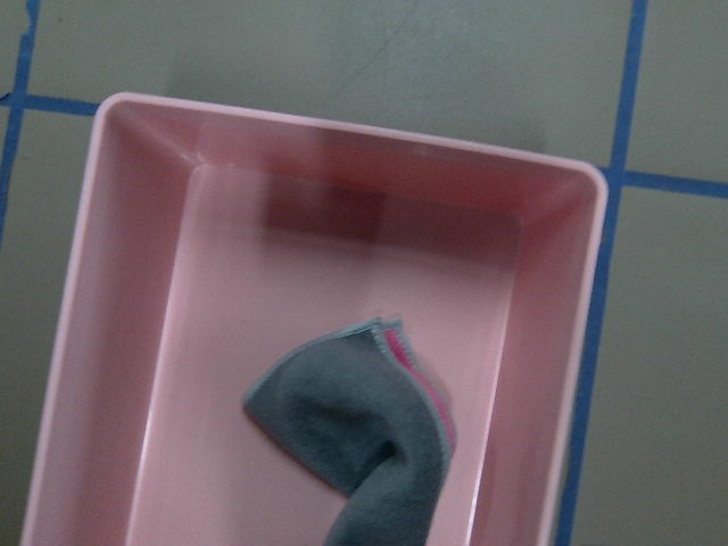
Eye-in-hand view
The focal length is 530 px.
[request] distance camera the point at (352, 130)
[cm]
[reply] 25.2 centimeters
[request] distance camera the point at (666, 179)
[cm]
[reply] 35.0 centimeters
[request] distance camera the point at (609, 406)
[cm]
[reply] 34.8 centimeters
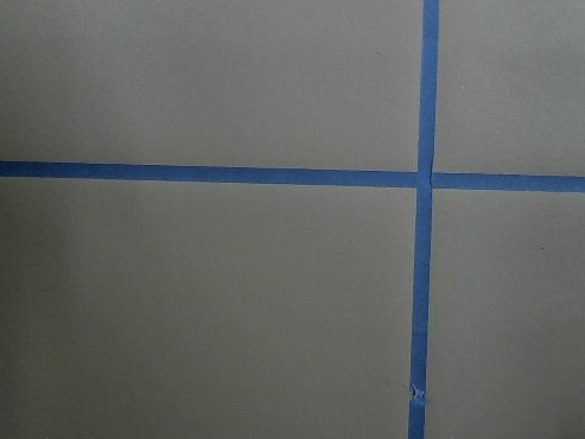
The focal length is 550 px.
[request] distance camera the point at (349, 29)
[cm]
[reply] 34.5 centimeters
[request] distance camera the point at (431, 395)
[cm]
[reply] 33.8 centimeters
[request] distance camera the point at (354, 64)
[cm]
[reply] 34.5 centimeters
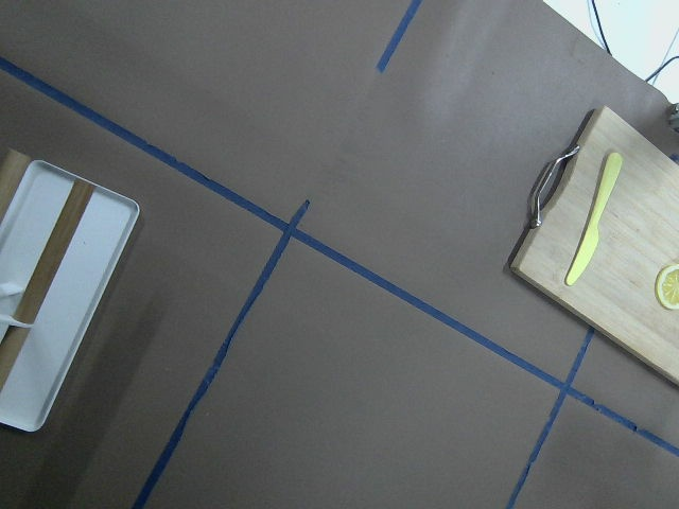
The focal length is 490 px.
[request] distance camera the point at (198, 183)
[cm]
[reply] 50.9 centimeters
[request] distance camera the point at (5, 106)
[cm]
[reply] 46.4 centimeters
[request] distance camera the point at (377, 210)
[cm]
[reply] 55.8 centimeters
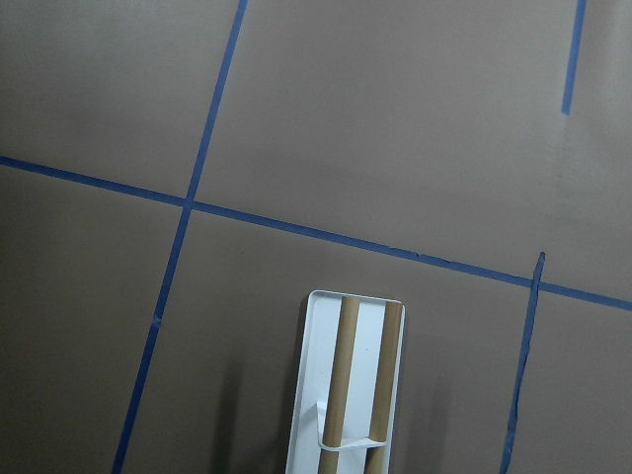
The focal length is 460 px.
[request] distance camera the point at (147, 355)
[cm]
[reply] 49.8 centimeters
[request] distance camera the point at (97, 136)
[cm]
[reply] 52.9 centimeters
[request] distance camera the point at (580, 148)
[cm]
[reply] 53.5 centimeters
